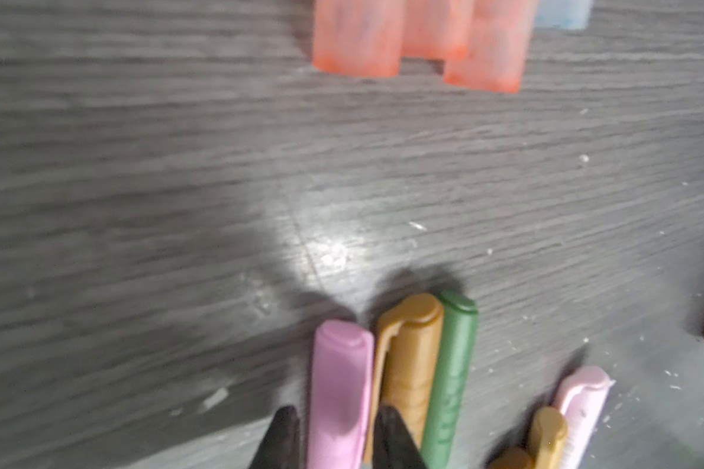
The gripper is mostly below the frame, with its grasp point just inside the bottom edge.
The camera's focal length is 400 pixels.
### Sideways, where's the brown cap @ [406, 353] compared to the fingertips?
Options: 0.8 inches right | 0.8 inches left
0.8 inches right

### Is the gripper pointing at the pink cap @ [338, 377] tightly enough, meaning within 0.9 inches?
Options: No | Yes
Yes

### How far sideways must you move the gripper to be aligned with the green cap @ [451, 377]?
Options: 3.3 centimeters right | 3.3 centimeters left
3.3 centimeters right

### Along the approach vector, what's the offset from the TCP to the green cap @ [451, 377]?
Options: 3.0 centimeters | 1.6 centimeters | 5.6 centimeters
1.6 centimeters

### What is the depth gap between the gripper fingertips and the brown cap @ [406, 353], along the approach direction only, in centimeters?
1.3 centimeters.

